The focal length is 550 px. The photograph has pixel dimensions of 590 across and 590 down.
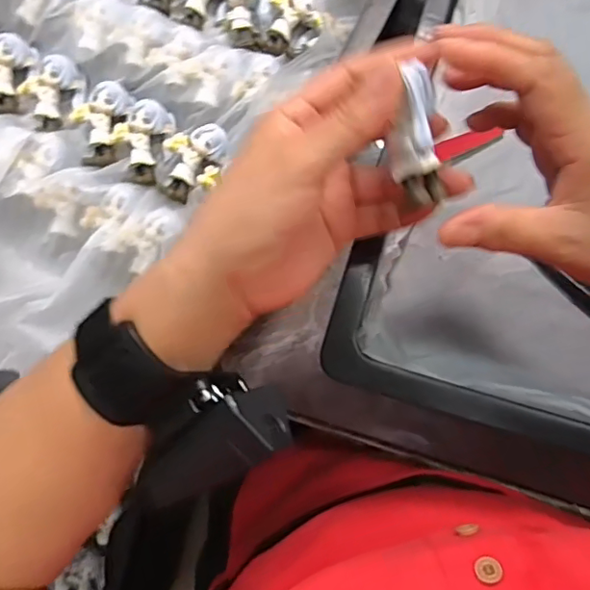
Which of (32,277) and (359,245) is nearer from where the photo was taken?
(359,245)

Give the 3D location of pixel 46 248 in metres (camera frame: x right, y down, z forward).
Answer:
(-0.169, -0.034, 0.387)

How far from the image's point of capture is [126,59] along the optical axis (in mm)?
404

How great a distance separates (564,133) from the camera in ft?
0.722

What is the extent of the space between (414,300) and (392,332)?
29 mm

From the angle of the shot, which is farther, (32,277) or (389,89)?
(32,277)

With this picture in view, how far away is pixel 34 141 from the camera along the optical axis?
0.389 metres

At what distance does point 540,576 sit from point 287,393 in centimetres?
19.8

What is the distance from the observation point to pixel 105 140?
395 mm

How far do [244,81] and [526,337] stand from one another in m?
0.280

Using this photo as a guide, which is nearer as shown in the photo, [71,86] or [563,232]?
[563,232]

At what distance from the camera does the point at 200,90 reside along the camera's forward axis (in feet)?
1.303

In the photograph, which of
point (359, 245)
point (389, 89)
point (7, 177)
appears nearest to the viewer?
point (389, 89)

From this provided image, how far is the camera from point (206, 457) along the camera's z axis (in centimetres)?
25.0

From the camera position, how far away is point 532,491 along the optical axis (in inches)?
14.88

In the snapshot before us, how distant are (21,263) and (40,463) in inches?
7.84

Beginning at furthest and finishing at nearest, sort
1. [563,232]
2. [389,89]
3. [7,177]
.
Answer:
[7,177], [563,232], [389,89]

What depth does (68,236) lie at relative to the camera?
386 millimetres

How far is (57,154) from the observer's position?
1.291 ft

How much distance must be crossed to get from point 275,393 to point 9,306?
0.182m

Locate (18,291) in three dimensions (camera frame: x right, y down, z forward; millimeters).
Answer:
(-184, -5, 381)

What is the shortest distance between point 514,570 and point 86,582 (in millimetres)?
694

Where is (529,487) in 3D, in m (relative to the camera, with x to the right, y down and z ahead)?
(0.164, 0.132, 0.378)
